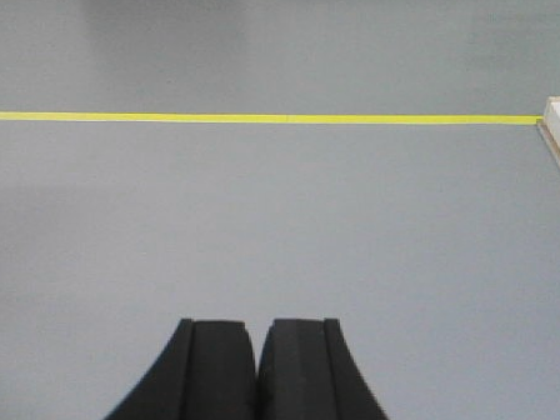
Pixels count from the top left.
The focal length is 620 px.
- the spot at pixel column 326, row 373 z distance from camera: 0.11 m.
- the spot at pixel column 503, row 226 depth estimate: 1.49 m.
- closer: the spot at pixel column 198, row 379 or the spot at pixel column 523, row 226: The spot at pixel column 198, row 379.
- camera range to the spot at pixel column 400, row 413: 1.10 m.
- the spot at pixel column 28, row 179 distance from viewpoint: 1.75 m.
